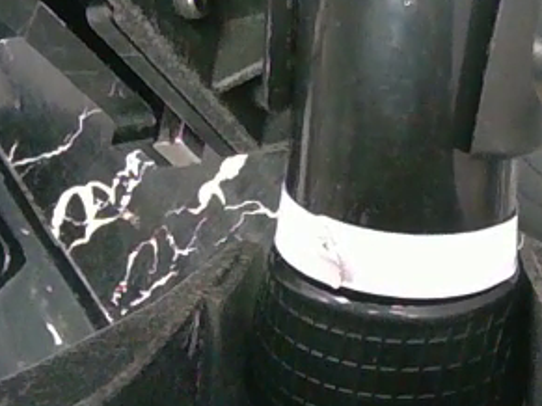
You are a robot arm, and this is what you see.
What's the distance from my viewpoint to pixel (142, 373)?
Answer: 3.6 inches
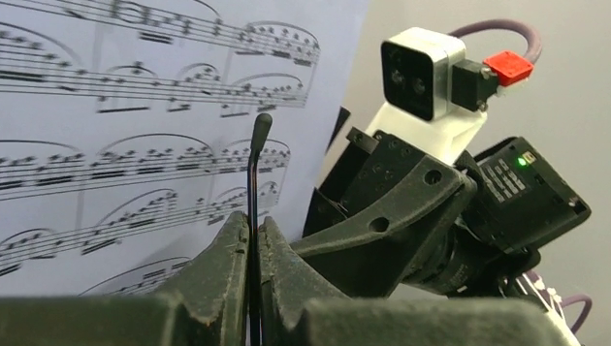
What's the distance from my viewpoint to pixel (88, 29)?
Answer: 3.8 inches
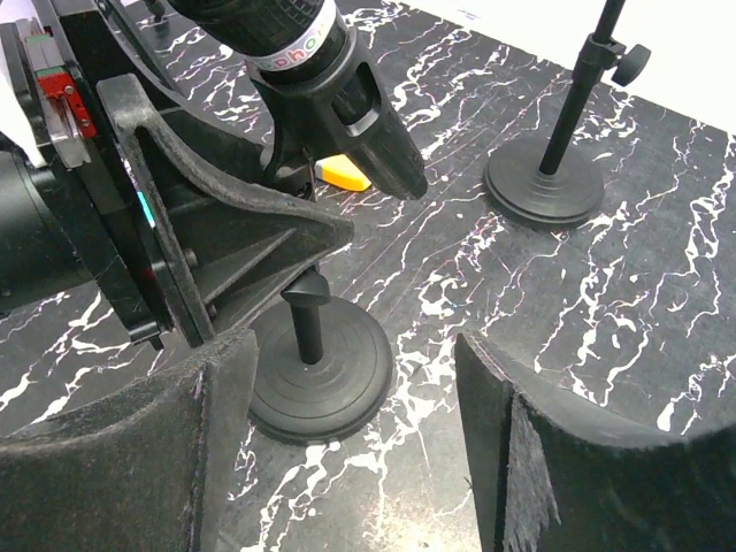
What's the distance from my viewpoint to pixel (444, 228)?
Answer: 17.3 inches
